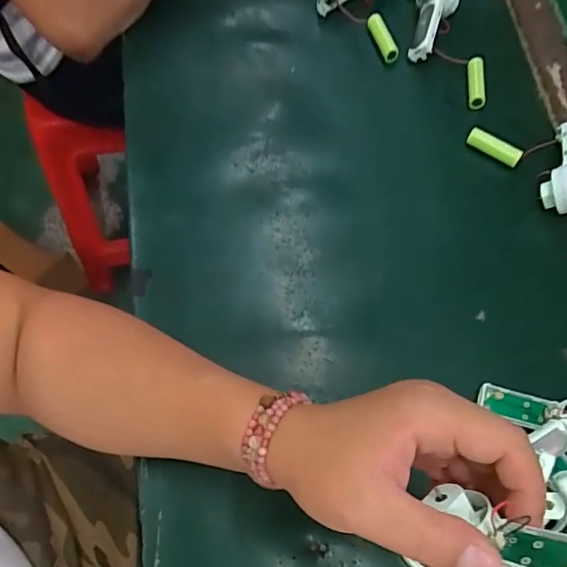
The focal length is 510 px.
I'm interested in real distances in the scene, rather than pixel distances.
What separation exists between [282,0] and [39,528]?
55.2 cm

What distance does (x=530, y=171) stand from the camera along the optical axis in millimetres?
478

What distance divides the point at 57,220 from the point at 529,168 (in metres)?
1.145

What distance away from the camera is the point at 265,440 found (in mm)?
259

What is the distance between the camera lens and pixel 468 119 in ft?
1.663

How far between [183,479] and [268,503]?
64 mm

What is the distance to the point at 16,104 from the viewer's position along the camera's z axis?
5.046ft

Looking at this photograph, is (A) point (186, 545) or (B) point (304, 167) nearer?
(A) point (186, 545)

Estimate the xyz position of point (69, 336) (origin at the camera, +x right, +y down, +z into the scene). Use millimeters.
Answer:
(-136, 37, 323)

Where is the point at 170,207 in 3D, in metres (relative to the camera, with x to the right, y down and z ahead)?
(-0.099, -0.060, 0.471)

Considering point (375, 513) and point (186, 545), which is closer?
point (375, 513)

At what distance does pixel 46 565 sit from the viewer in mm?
373

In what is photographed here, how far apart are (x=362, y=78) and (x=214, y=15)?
173 mm

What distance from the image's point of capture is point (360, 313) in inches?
16.59

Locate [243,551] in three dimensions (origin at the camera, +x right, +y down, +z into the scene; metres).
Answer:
(-0.028, 0.189, 0.326)

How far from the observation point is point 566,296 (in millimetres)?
432

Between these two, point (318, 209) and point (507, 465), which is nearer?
point (507, 465)

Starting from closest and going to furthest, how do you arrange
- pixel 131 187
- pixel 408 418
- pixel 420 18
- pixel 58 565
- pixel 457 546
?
pixel 457 546 → pixel 408 418 → pixel 58 565 → pixel 131 187 → pixel 420 18

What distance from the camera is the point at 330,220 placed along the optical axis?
1.505ft

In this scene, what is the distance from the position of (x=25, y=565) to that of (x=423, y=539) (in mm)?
342

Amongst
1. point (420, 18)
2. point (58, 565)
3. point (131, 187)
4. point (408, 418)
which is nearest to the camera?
point (408, 418)

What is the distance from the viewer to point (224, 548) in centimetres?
32.6

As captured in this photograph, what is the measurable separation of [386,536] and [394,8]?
0.519 meters
